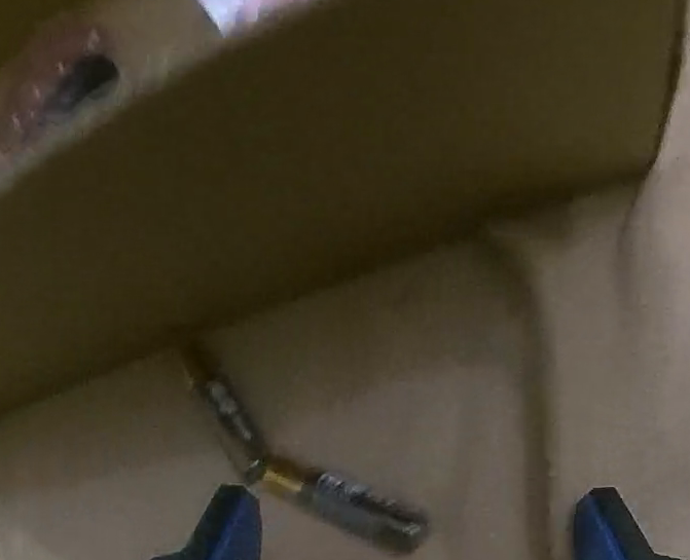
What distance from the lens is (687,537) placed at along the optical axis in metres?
0.108

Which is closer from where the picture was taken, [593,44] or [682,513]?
[593,44]

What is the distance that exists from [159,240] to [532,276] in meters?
0.082

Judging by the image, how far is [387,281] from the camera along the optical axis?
156mm

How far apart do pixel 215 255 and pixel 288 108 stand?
4.8cm

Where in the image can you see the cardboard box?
(323, 162)

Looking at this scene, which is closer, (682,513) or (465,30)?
(465,30)

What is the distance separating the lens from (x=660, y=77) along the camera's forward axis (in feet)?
0.329

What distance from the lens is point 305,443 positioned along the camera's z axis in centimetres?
15.1

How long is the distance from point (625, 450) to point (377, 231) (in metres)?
0.071

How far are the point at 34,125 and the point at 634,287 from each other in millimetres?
229

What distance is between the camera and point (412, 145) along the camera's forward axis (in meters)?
0.107

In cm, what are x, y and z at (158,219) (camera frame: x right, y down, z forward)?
(-3.3, -1.1, 10.7)

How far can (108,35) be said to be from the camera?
23.8 cm

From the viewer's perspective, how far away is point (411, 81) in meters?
0.089

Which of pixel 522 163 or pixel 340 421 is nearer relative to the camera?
pixel 522 163

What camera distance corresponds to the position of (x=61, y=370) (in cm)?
16.9

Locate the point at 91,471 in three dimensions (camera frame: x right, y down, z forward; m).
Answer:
(-0.079, 0.056, 0.177)
